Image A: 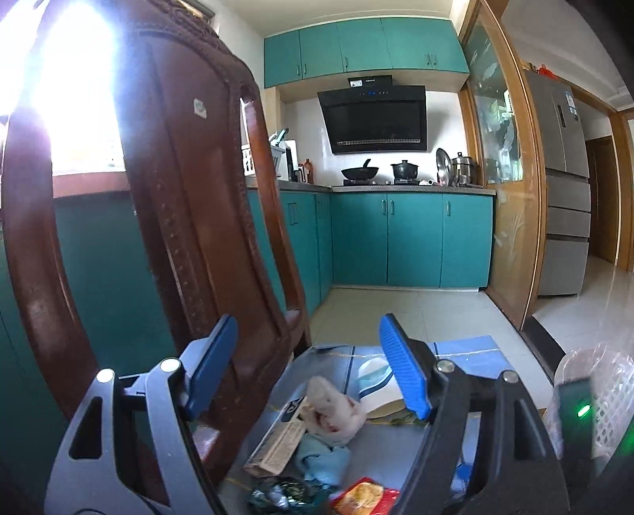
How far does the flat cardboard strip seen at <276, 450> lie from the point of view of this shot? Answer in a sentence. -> The flat cardboard strip seen at <276, 450> sits about 201 mm away.
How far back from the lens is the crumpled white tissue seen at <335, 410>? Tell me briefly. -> Somewhere near 227 mm.
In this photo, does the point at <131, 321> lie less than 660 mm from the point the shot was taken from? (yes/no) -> Yes.
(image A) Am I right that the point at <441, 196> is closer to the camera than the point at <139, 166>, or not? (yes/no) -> No.
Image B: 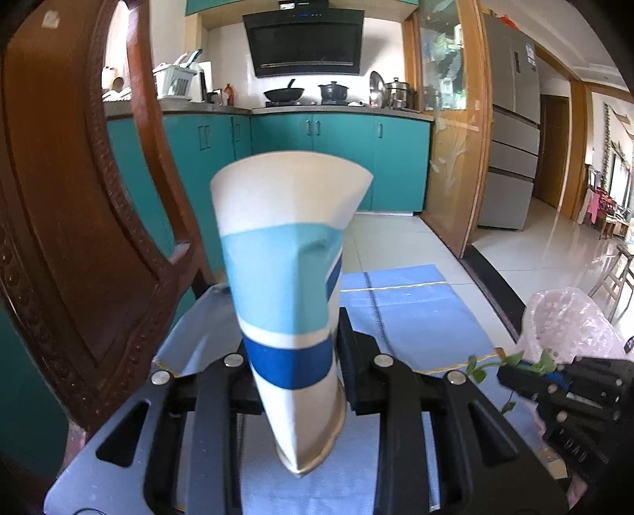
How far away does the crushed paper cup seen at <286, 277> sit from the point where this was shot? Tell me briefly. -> Roughly 58 mm from the viewpoint.
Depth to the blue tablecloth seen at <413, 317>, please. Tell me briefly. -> 299 mm, roughly.
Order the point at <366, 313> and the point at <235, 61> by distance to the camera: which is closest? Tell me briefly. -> Going with the point at <366, 313>.
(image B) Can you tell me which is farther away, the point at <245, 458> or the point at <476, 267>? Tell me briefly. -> The point at <476, 267>.
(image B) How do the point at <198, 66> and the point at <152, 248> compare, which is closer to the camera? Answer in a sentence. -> The point at <152, 248> is nearer the lens.
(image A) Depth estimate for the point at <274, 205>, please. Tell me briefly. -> Looks like 402 mm.
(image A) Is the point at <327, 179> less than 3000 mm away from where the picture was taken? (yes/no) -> Yes.
